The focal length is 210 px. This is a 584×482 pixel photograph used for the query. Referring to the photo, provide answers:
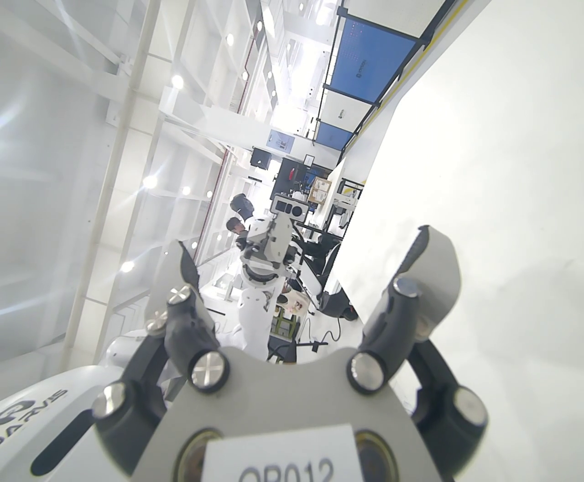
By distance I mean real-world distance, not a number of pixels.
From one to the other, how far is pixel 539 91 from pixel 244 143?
408.6cm

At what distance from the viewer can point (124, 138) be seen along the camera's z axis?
280.1cm

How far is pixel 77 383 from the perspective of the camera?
303mm

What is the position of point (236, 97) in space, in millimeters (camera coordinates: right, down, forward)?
(-1588, -2887, 4551)

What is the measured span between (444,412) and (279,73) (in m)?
6.056

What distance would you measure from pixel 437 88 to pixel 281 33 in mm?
5589

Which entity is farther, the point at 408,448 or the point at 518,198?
the point at 518,198

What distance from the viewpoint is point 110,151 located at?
2867mm

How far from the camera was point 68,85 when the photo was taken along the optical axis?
7.214ft

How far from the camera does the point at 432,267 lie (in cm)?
8.2

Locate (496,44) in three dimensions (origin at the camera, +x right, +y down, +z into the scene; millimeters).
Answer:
(261, -248, 277)

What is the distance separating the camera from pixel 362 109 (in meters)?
3.686

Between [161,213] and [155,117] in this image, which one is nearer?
[155,117]

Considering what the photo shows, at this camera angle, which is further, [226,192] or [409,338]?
[226,192]

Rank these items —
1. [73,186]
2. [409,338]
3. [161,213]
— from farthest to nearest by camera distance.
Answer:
1. [161,213]
2. [73,186]
3. [409,338]

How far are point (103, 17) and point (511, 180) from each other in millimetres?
4122

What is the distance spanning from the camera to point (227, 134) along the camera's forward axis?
370.1cm

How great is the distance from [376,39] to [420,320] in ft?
11.098

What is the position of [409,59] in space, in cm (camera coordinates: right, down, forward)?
(127.6, -205.7, 250.4)

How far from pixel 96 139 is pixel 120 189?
659 millimetres

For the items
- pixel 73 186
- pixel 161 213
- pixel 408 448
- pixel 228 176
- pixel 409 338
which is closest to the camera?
pixel 408 448

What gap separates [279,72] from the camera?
481.8cm

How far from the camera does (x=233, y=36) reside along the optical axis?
3.874m
